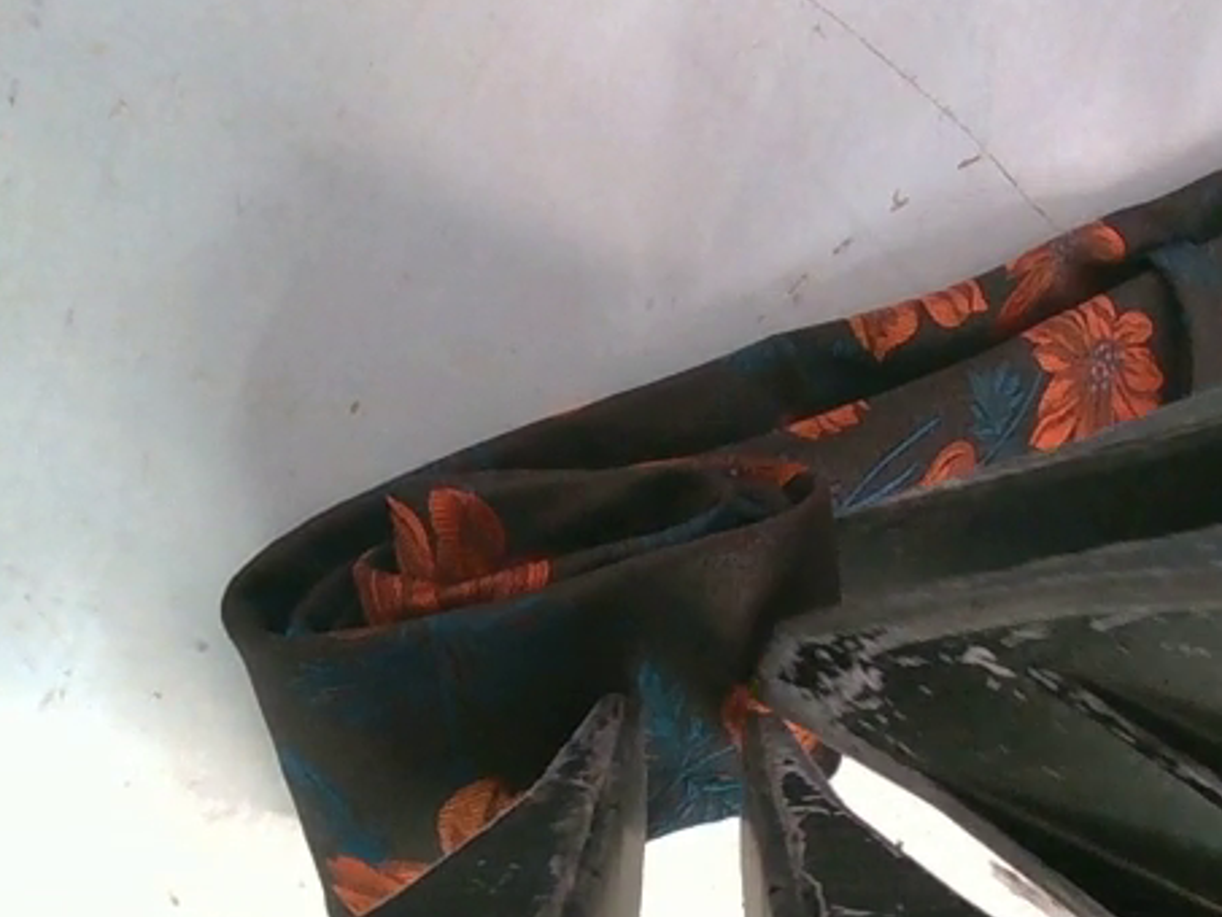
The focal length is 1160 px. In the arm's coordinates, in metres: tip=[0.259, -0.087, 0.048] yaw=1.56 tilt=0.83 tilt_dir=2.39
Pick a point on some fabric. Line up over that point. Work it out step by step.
Fabric: pixel (578, 565)
Going straight down, the gripper lands at: (682, 733)
Gap right in the picture ≈ -0.010 m
Gap up in the picture ≈ 0.022 m
Picture right, in the arm's axes = (cos(yaw), sin(yaw)) = (cos(1.56), sin(1.56)) = (0.011, 1.000)
Picture up, in the arm's axes = (-sin(yaw), cos(yaw)) = (-1.000, 0.011)
Move = gap right · picture right + gap up · picture up = -0.010 · (0.011, 1.000) + 0.022 · (-1.000, 0.011) = (-0.022, -0.010) m
New position = tip + move = (0.259, -0.087) + (-0.022, -0.010) = (0.237, -0.097) m
Distance to move = √((-0.022)² + (-0.010)²) = 0.024 m
Lined up already (within 0.02 m)? 0.024 ≥ 0.02, so no
